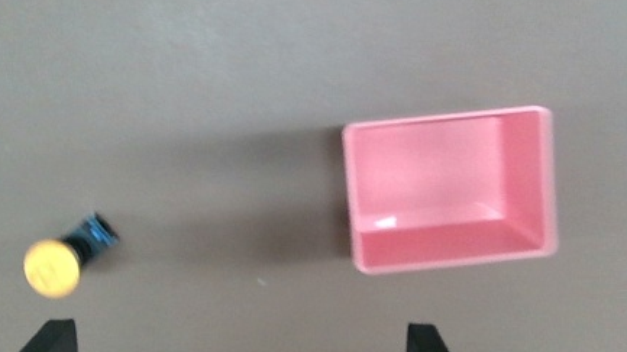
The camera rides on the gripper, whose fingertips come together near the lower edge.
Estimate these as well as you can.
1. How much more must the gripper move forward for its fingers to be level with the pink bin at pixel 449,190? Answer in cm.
30.1
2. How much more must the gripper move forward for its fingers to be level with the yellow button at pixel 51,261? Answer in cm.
21.9
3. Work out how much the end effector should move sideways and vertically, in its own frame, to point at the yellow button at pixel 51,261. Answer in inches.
left: 5.9 / down: 2.1
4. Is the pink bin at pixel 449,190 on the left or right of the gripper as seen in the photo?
right
